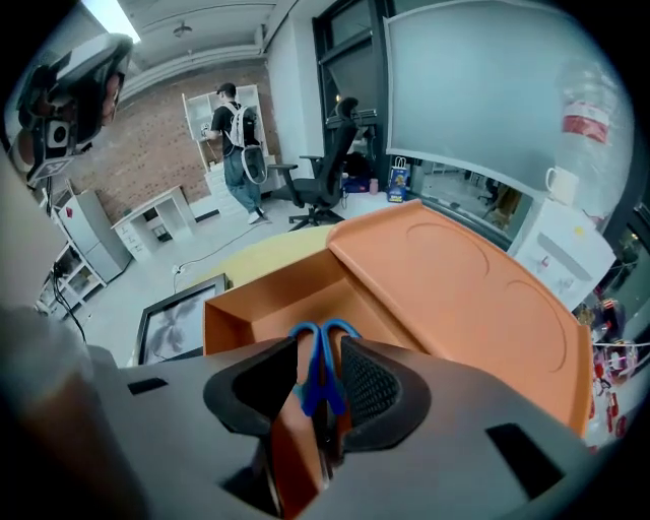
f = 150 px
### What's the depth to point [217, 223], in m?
It's roughly 2.050 metres from the lens.

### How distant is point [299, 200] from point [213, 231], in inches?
Roughly 60.5 inches.

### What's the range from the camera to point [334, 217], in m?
Around 1.669 metres.

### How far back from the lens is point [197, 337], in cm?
It's about 13.1 centimetres away.

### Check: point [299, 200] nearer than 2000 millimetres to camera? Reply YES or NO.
YES

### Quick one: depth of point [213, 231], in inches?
74.9 inches, roughly.

